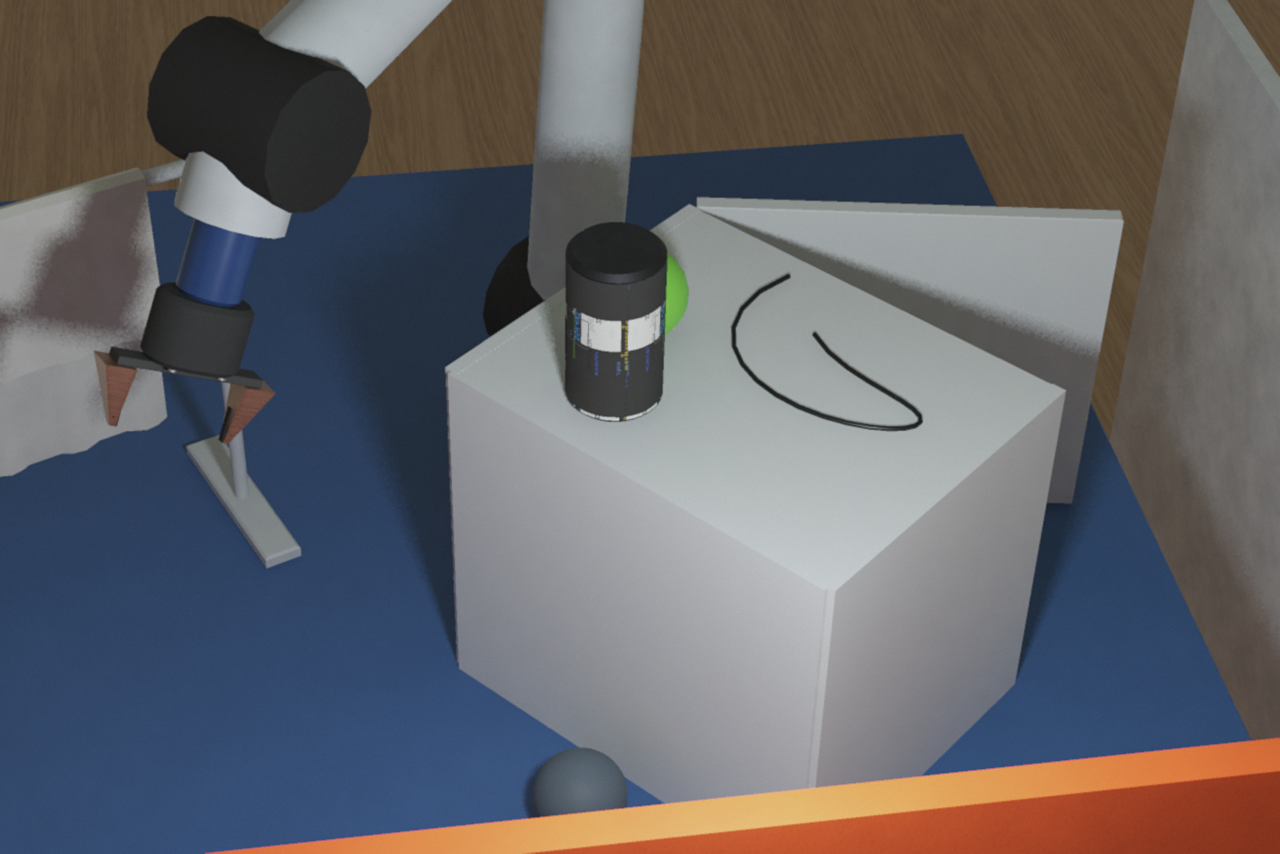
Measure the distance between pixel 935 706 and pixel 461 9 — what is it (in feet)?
9.032

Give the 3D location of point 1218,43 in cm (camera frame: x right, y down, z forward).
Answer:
(55.7, -36.9, 231.2)

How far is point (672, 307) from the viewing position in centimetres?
163.7

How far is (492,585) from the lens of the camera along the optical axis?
1.733 metres

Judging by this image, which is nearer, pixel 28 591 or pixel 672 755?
pixel 672 755

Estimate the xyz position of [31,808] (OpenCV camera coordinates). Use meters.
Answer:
(-0.432, 0.271, 1.707)

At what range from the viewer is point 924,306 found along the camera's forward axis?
1851mm

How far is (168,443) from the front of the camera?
2.015 meters

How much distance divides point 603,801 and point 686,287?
1.175 ft

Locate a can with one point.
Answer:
(615, 321)

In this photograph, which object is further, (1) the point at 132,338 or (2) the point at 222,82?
(1) the point at 132,338

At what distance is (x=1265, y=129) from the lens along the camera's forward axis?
221.8 centimetres

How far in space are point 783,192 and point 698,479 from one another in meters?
0.810

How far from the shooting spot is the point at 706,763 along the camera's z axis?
65.46 inches

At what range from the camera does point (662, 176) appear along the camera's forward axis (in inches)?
92.00

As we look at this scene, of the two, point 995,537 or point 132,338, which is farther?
point 132,338

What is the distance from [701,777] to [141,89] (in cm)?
263.0

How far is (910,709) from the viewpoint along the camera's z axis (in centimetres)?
167.2
